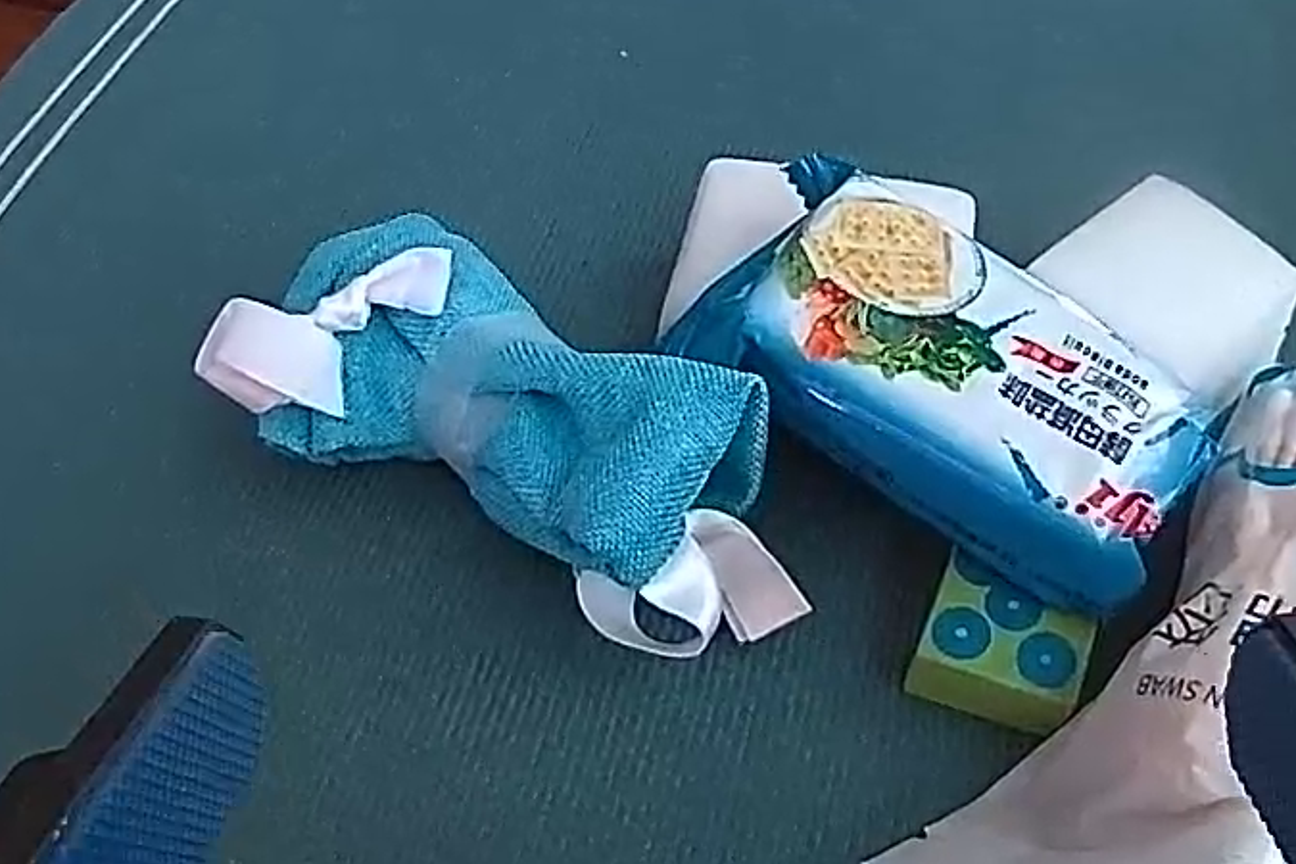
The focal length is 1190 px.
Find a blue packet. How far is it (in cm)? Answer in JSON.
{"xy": [972, 392], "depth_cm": 19.4}
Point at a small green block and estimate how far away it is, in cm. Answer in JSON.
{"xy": [993, 653], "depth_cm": 19.0}
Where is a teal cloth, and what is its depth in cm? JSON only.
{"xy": [600, 454], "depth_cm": 18.5}
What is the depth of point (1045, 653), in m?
0.19
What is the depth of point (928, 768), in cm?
18.9
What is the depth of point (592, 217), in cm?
28.7
